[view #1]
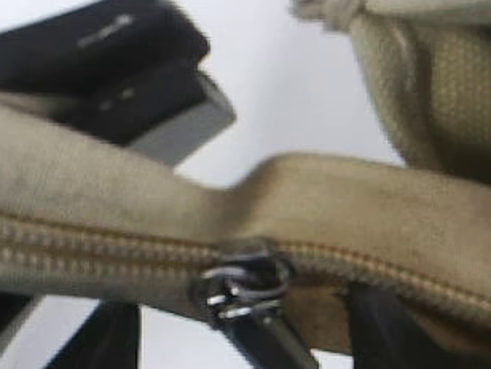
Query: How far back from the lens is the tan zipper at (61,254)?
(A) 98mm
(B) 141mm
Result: A
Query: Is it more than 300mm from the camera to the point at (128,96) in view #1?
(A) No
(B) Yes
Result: A
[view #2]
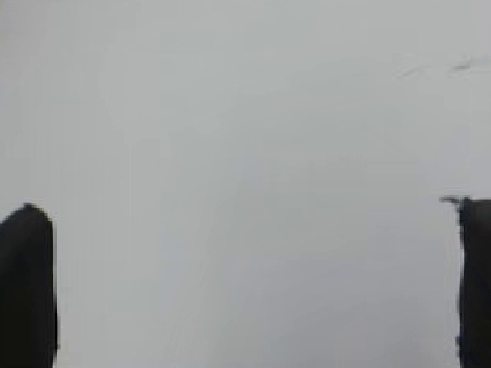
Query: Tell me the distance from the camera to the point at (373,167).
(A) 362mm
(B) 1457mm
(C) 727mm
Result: A
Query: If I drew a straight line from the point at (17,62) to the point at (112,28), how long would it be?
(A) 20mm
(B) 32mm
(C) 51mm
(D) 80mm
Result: C
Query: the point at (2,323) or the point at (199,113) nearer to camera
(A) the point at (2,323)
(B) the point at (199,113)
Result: A
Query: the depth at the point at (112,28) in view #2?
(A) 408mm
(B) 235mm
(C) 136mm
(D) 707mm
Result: A
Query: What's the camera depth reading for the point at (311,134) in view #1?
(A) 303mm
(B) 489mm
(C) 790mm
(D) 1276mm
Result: A
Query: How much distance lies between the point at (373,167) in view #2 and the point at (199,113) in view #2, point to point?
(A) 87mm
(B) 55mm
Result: A
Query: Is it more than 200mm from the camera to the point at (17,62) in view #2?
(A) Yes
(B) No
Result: A
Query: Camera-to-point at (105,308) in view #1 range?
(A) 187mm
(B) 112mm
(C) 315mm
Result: B
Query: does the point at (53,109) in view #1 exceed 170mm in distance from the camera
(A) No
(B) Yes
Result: A
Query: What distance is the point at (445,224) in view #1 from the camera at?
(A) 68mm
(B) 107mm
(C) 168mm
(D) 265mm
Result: B
